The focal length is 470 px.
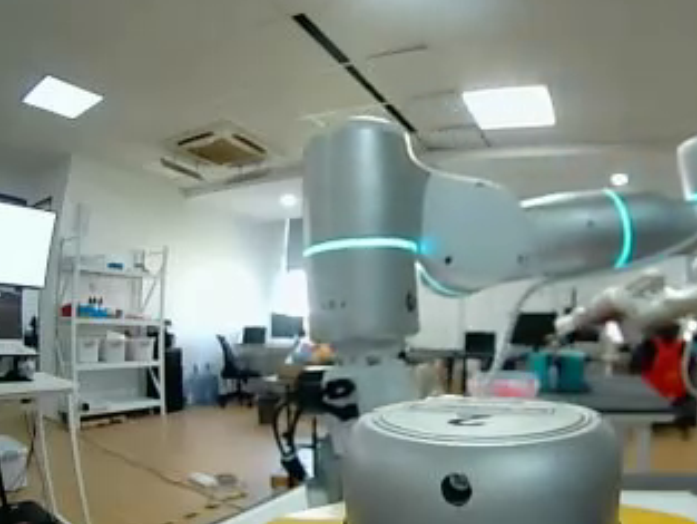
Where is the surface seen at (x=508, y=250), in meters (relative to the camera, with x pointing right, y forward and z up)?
(0.152, 0.432, 0.012)

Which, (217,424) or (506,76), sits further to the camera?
(217,424)

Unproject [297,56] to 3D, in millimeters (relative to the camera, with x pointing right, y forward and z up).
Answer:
(-393, 2804, 1282)

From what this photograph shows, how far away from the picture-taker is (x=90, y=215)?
4.495 m

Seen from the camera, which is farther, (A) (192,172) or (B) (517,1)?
(A) (192,172)

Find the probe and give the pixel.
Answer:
[482, 513]

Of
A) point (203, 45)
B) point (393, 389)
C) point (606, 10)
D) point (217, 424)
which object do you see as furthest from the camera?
point (217, 424)

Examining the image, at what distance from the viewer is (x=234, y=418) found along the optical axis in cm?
478.8

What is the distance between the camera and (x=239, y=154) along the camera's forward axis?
4523 millimetres

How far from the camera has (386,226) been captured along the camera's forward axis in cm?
37.4

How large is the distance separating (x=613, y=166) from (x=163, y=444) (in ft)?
15.085

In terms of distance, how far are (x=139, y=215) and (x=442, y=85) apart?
3.675 meters

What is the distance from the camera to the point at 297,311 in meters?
5.965

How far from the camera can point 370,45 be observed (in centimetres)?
262.9

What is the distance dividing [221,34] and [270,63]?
17.10 inches

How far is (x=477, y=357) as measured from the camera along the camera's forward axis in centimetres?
469.6

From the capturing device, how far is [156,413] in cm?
472.4

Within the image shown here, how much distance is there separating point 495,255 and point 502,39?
2446mm
